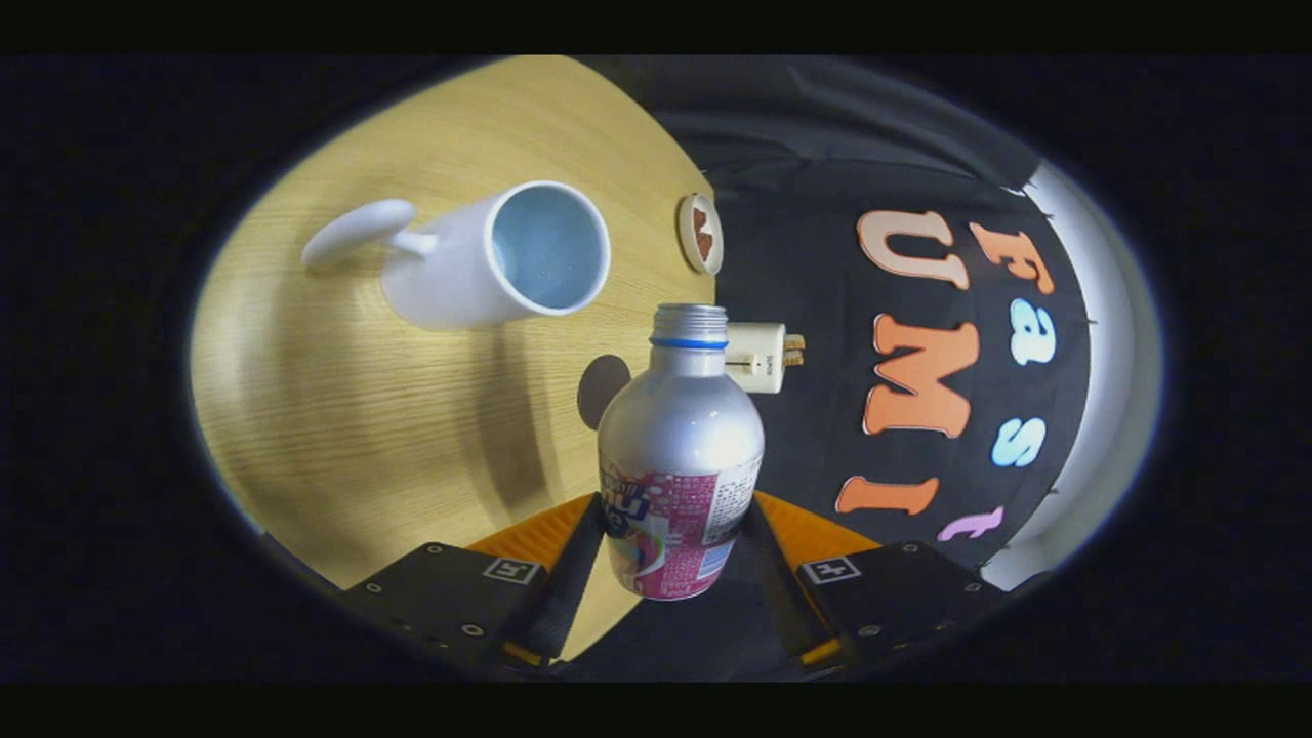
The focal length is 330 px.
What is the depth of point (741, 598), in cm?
70.1
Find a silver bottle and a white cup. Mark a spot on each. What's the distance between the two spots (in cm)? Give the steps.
Silver bottle: at (680, 451), depth ≈ 10.5 cm
White cup: at (482, 261), depth ≈ 10.2 cm
Difference across the image ≈ 10.6 cm
Depth difference = 10.5 − 10.2 = 0.3 cm
Total distance = √(difference across the image² + depth difference²) = √(10.6² + 0.3²) = 10.6 cm
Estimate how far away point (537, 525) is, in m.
0.11
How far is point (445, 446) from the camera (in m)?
0.16
